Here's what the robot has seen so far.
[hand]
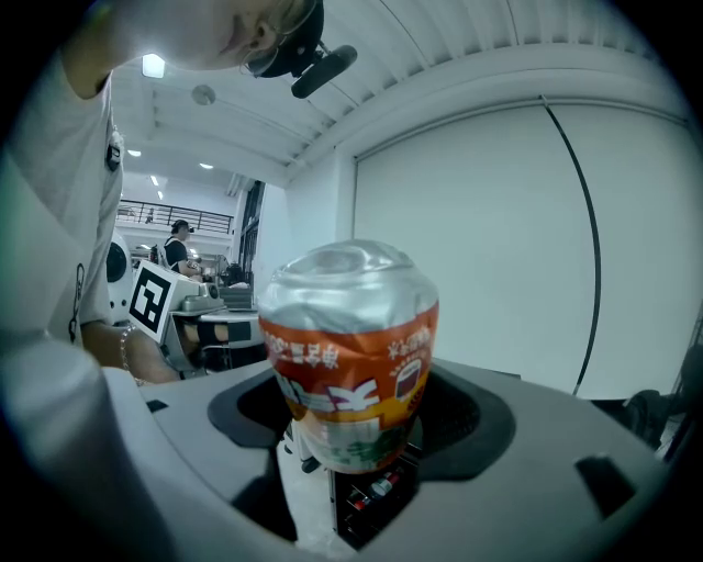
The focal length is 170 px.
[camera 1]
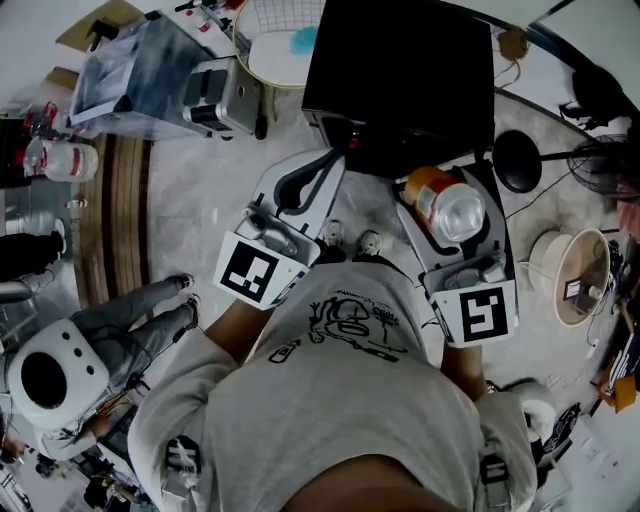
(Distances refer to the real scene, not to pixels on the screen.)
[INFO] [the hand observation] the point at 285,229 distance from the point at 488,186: 2.23 m.
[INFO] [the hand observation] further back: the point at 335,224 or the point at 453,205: The point at 335,224.
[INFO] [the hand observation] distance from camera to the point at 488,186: 0.79 m.
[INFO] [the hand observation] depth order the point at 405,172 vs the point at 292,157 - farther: The point at 292,157.
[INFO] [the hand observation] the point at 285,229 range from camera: 2.13 m.
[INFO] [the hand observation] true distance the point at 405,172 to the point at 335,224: 0.74 m.
